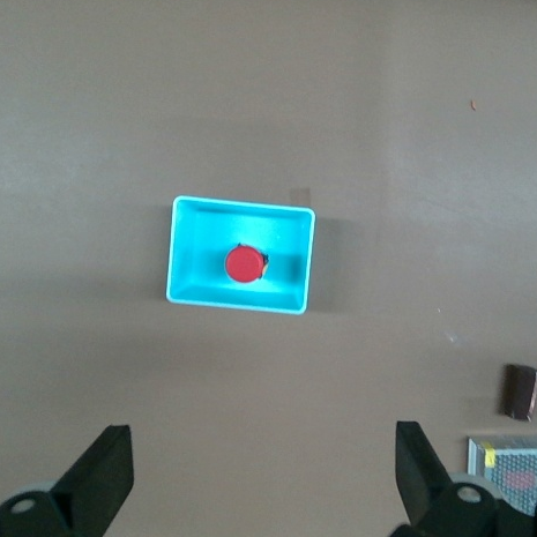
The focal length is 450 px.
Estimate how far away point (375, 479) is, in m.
0.561
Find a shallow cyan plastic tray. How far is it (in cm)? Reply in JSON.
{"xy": [210, 225], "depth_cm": 53.1}
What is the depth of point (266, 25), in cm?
50.6
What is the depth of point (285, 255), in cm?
53.6
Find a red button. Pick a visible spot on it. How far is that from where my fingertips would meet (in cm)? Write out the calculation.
Where the fingertips would meet: pixel (266, 434), depth: about 16.4 cm
Red button: pixel (243, 265), depth: about 46.3 cm
Ahead = object depth - fingertip depth = 46.3 - 16.4 = 29.9 cm
Right of the fingertips: about -4.3 cm
Down from the fingertips: about -6.2 cm
Straight-line distance = sqrt(ahead^2 + right^2 + down^2) = sqrt(29.9^2 + (-4.3)^2 + (-6.2)^2) = 30.8 cm
